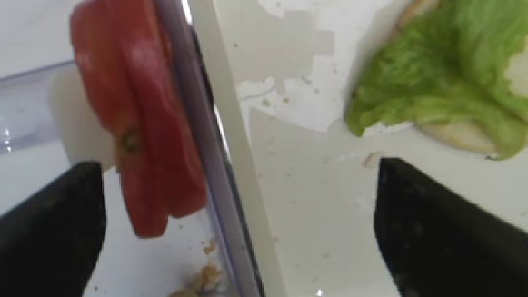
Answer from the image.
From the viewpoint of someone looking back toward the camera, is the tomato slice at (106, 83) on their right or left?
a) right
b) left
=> a)
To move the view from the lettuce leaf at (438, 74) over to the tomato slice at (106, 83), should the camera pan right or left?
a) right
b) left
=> b)
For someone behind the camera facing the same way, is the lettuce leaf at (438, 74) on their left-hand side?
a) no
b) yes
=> a)
